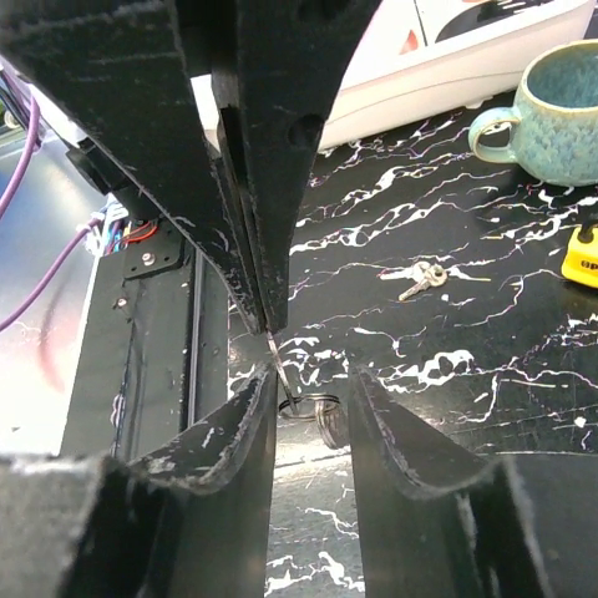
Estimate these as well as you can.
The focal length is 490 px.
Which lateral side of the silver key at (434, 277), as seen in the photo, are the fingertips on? left
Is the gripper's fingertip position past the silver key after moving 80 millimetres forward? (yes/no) No
